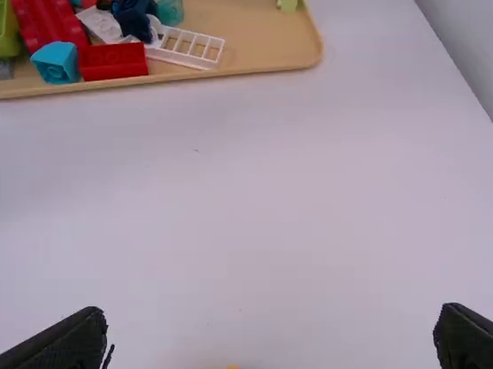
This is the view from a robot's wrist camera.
- direct distance the green block @ (3, 42)–the red block @ (121, 60) (centimetres): 10.4
- the red block @ (121, 60) real-world length (centimetres): 6.3
- the red block @ (121, 60) width estimate (centimetres): 3.5
- the green block @ (3, 42) depth estimate (centimetres): 32.3
- the red block @ (121, 60) camera depth (centimetres): 34.8
